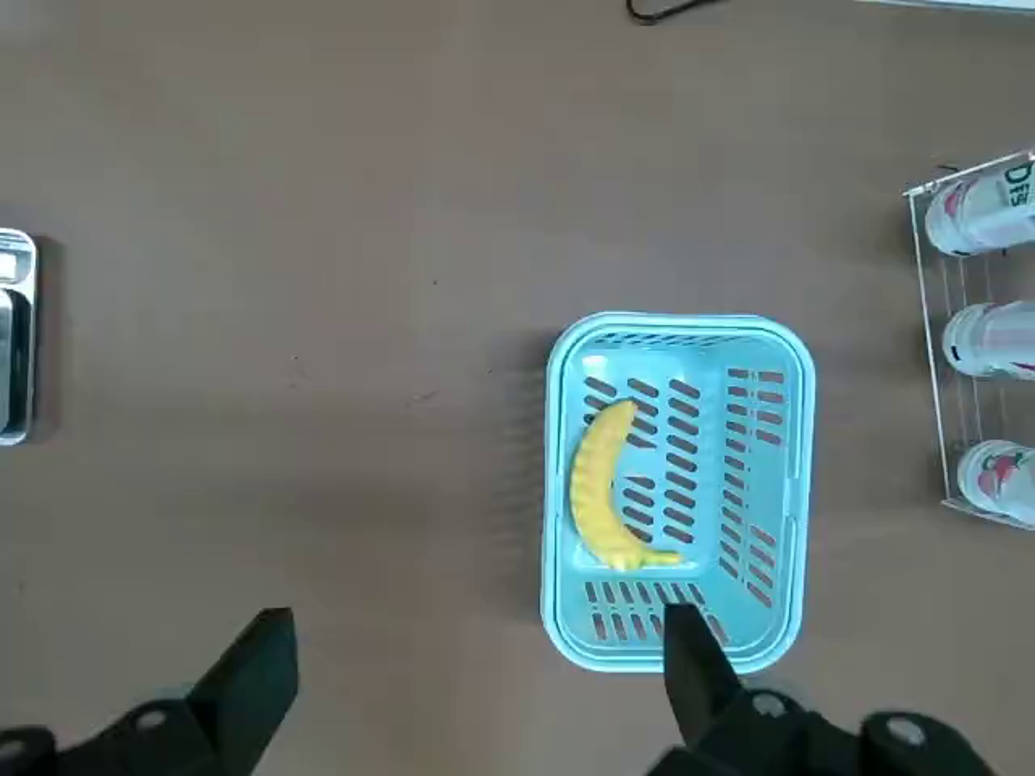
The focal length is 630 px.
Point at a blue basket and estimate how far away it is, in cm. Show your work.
Position in the image: (678, 332)
Edges: (542, 491), (809, 495)
Apparent size = sqrt((809 - 542)^2 + (495 - 491)^2) = 267 px
Actual size: about 20.0 cm
Depth = focal length * actual size / apparent size = 630 * 20.0 / 267 = 47.2 cm
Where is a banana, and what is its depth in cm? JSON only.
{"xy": [607, 485], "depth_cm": 60.8}
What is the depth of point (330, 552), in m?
0.62
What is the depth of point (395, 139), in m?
0.60
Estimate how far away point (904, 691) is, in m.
0.64
